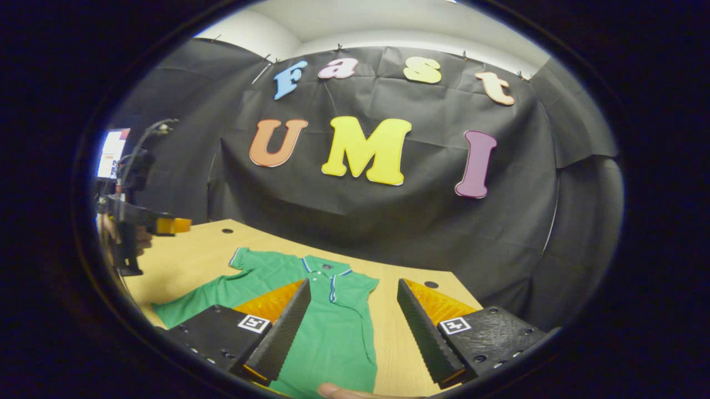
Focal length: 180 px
> Report the depth value at the shirt near (327, 327). In centimeters, please. Number only.
27.2
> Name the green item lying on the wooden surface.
It is a short-sleeved polo shirt.
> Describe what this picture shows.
A fisheye view shows a gripper's two jaws over a green polo shirt on a light wooden table, with colourful letters spelling "Fast UMI" on a black backdrop behind it.
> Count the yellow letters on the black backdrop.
There are two yellow letters on the black backdrop.
